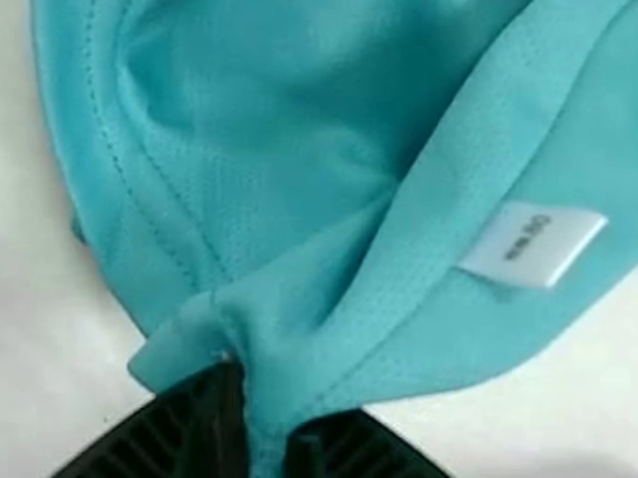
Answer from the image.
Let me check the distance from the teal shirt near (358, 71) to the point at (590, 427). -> 108 mm
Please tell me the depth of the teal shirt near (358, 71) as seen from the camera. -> 146 mm
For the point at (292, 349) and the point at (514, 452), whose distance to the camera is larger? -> the point at (514, 452)
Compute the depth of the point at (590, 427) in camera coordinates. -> 201 mm
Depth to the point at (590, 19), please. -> 145 mm
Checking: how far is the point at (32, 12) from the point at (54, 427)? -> 92 mm
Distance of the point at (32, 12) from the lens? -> 135 mm
